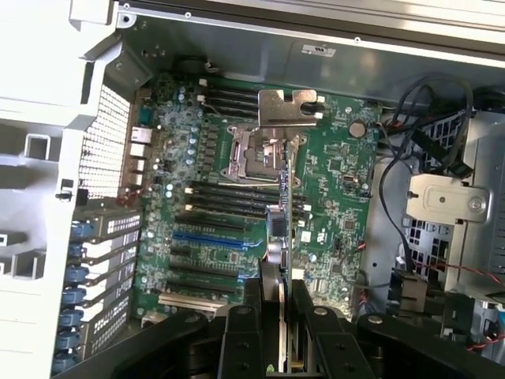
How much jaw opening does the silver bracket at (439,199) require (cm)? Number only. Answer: 4.8
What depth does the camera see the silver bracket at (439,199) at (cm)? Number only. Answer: 31.8
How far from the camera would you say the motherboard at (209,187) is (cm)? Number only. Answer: 39.4
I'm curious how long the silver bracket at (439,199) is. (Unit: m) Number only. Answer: 0.080
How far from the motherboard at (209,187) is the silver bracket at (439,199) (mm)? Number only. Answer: 258
